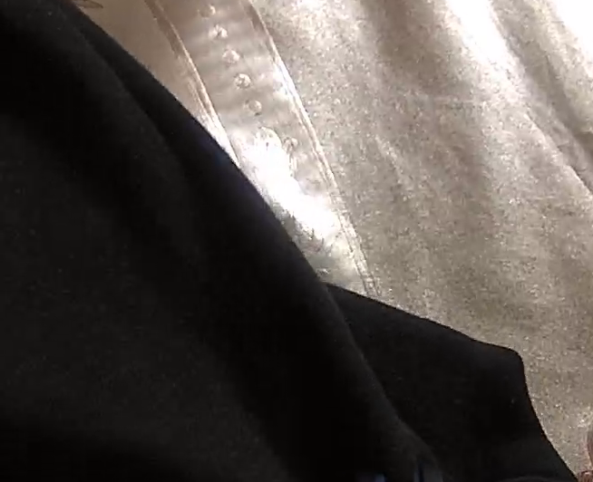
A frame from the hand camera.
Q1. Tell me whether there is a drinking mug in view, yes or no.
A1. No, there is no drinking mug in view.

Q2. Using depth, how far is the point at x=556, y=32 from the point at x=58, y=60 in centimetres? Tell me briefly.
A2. 20.1 cm

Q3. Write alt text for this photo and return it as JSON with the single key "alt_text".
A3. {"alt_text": "Dark black fabric lying over a shiny beige cloth with a glossy band running across it."}

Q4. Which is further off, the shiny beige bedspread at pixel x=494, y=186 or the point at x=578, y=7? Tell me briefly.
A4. the point at x=578, y=7

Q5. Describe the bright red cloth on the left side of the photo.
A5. The cloth on the left is black, not red.

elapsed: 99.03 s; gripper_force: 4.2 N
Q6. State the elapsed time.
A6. 99.03 s

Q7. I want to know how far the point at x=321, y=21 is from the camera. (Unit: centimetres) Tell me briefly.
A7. Roughly 23.4 cm from the viewpoint.

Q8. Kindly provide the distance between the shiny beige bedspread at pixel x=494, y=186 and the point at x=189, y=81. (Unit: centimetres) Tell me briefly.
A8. Around 10.8 cm.

